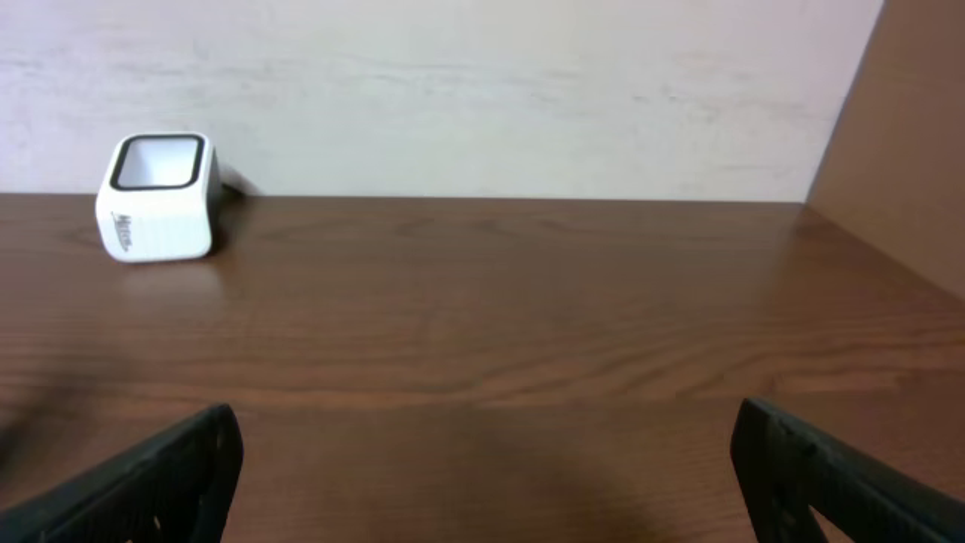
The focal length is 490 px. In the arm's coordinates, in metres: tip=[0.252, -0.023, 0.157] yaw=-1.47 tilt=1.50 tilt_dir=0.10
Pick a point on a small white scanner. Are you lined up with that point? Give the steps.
Small white scanner: pixel (156, 205)
Spot straight below the gripper: below the picture
Offset right in the picture ≈ -0.279 m
Offset up in the picture ≈ 0.327 m
Picture right, in the arm's axes = (cos(yaw), sin(yaw)) = (cos(-1.47), sin(-1.47)) = (0.101, -0.995)
Picture up, in the arm's axes = (-sin(yaw), cos(yaw)) = (0.995, 0.101)
Move = offset right × picture right + offset up × picture up = -0.279 × (0.101, -0.995) + 0.327 × (0.995, 0.101) = (0.297, 0.311) m
Target = tip + move = (0.252, -0.023) + (0.297, 0.311) = (0.549, 0.288) m
Length of the move = √(0.297² + 0.311²) = 0.430 m
Lined up (within 0.02 m)? 0.430 ≥ 0.02, so no
